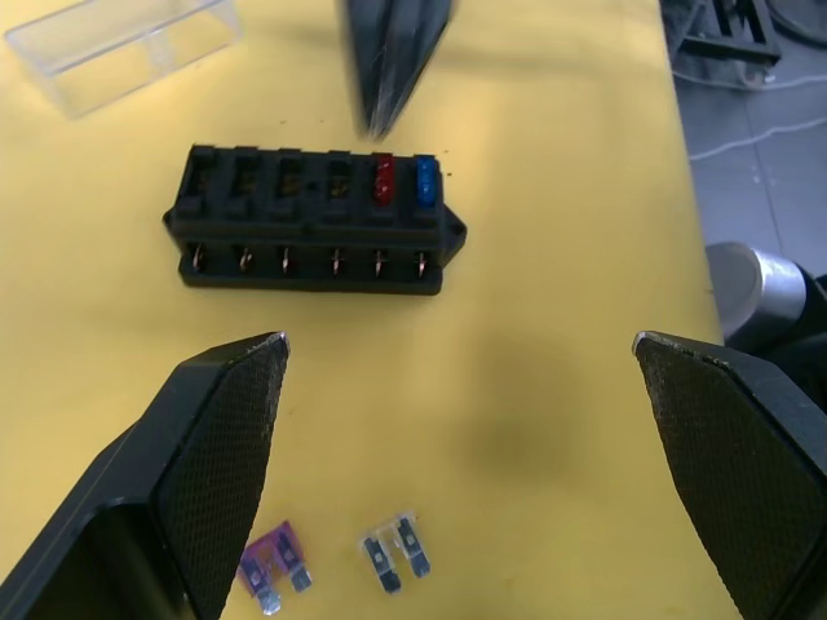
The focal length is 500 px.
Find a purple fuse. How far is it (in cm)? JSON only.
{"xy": [283, 559], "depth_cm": 13.9}
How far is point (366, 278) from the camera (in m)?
0.18
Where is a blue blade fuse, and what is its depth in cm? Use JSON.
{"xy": [424, 181], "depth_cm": 17.0}
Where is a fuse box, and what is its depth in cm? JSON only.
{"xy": [317, 222], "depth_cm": 16.5}
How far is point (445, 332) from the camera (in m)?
0.18
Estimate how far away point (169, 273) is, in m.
0.19
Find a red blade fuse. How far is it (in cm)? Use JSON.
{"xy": [383, 181], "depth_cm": 16.9}
